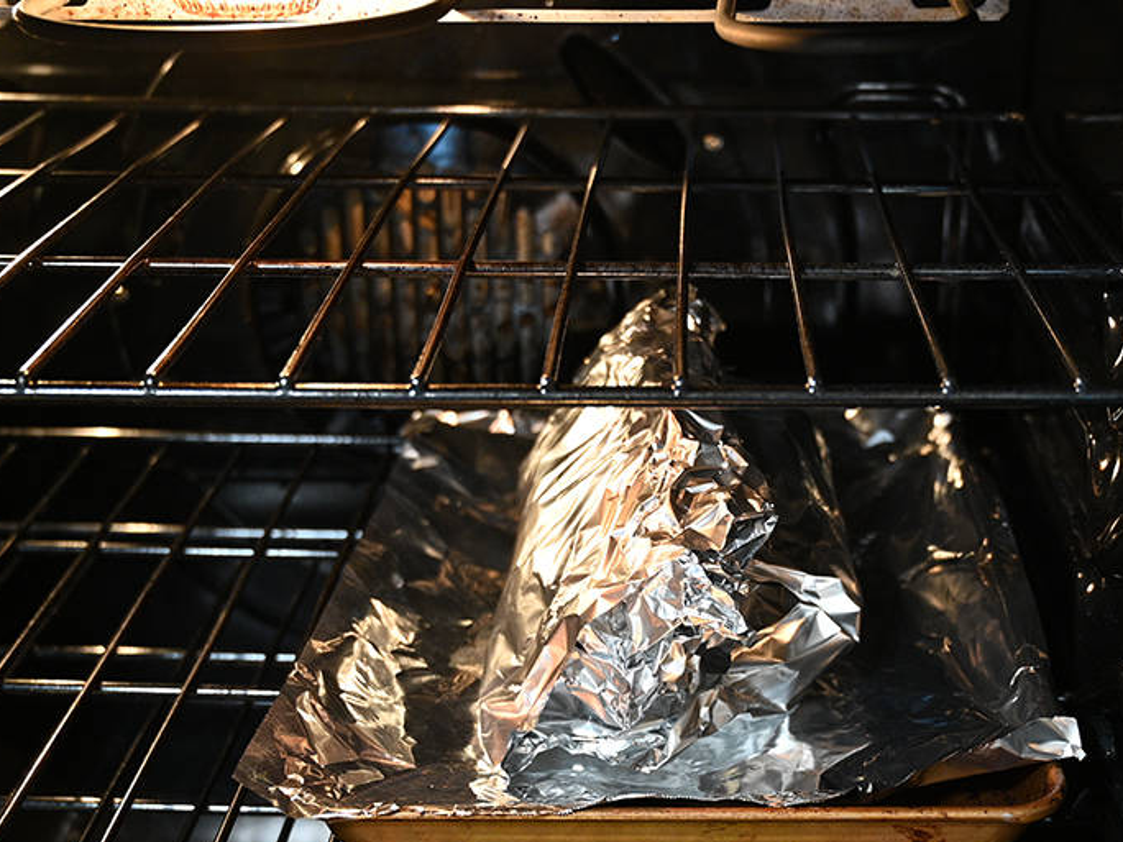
Quick one: depth of the foil wrapped package at [662, 613] in cm? No need to be exact. Number only. 93
Measure the straight-line distance from the foil wrapped package at [662, 613] to the stained baking tray at [731, 824]. (Unit: cm) No need to be exact. Number only. 8
